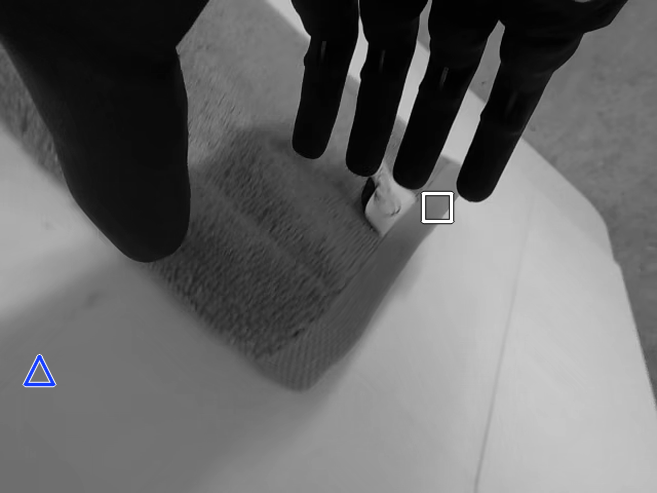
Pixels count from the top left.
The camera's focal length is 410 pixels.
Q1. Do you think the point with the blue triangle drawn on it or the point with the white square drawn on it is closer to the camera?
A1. point with the blue triangle drawn on it

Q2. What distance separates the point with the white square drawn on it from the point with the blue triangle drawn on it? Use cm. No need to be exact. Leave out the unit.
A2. 21

